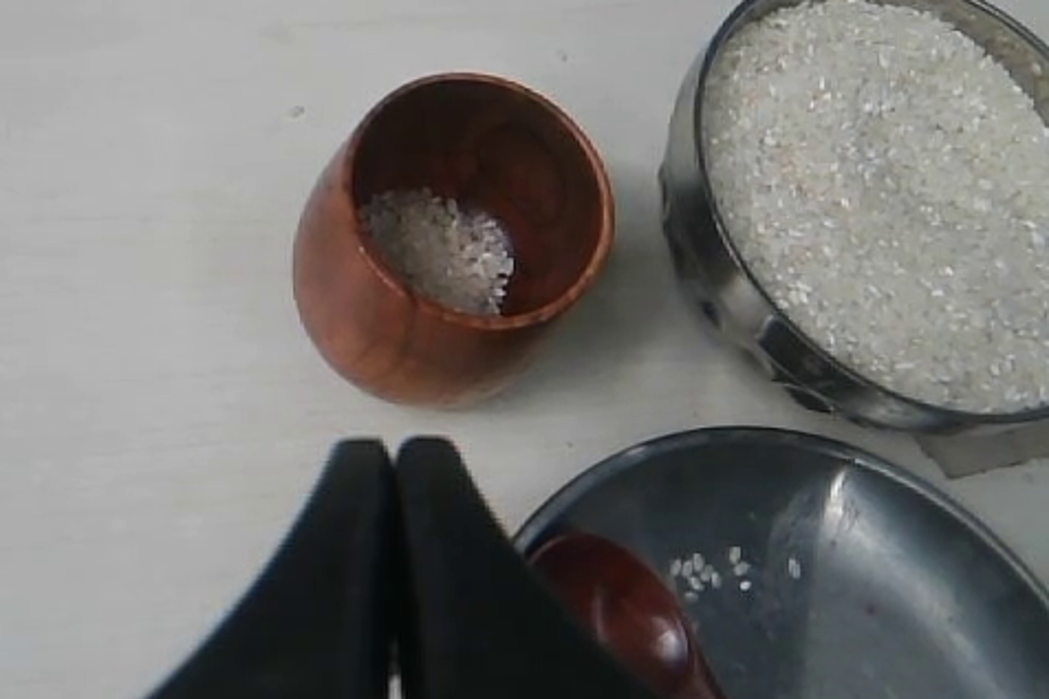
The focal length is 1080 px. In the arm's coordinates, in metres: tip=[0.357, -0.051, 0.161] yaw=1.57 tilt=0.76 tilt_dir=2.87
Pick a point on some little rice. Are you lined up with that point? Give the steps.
Little rice: pixel (439, 250)
Going straight down, the gripper lands at: (215, 598)
Offset right in the picture ≈ 0.054 m
Offset up in the picture ≈ 0.092 m
Picture right, in the arm's axes = (cos(yaw), sin(yaw)) = (cos(1.57), sin(1.57)) = (0.001, 1.000)
Picture up, in the arm's axes = (-sin(yaw), cos(yaw)) = (-1.000, 0.001)
Move = offset right × picture right + offset up × picture up = 0.054 × (0.001, 1.000) + 0.092 × (-1.000, 0.001) = (-0.092, 0.054) m
New position = tip + move = (0.357, -0.051) + (-0.092, 0.054) = (0.265, 0.003) m
Length of the move = √((-0.092)² + 0.054²) = 0.107 m
Lined up (within 0.02 m)? 0.107 ≥ 0.02, so no
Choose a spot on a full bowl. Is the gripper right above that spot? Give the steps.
Full bowl: pixel (712, 294)
Going straight down, the gripper lands at: (215, 598)
Offset right in the picture ≈ 0.122 m
Offset up in the picture ≈ 0.077 m
Picture right, in the arm's axes = (cos(yaw), sin(yaw)) = (cos(1.57), sin(1.57)) = (0.001, 1.000)
Picture up, in the arm's axes = (-sin(yaw), cos(yaw)) = (-1.000, 0.001)
Move = offset right × picture right + offset up × picture up = 0.122 × (0.001, 1.000) + 0.077 × (-1.000, 0.001) = (-0.077, 0.122) m
New position = tip + move = (0.357, -0.051) + (-0.077, 0.122) = (0.280, 0.071) m
Length of the move = √((-0.077)² + 0.122²) = 0.144 m
Lined up (within 0.02 m)? 0.144 ≥ 0.02, so no
